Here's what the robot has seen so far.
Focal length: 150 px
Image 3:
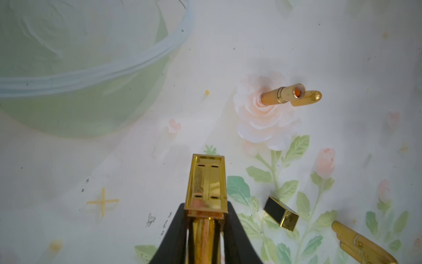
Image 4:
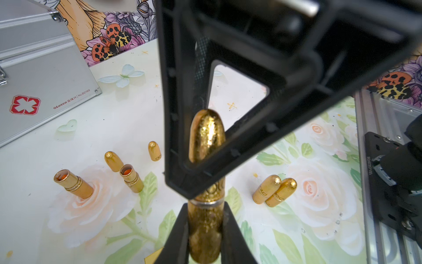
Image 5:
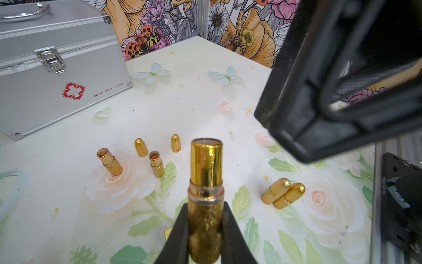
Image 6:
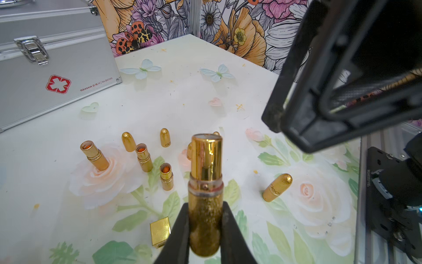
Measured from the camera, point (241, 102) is 427mm away.
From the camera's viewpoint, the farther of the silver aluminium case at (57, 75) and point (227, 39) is point (227, 39).
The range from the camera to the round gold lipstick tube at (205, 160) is 78mm.
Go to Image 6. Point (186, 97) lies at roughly 413mm from the camera.
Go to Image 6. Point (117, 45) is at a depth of 529mm.
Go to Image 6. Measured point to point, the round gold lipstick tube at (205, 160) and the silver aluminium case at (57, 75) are 397mm apart.
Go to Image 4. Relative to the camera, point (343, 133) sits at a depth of 356mm.
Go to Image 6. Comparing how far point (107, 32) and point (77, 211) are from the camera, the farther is point (107, 32).
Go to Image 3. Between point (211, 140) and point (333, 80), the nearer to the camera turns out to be point (211, 140).
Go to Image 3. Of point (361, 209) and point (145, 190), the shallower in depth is point (145, 190).
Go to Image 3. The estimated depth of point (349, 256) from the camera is 271mm.
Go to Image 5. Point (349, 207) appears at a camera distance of 270mm.
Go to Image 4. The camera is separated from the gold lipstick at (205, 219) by 78mm.
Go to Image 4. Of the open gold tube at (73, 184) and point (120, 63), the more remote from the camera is point (120, 63).
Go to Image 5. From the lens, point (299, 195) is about 211mm away.
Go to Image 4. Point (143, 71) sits 461mm from the camera.
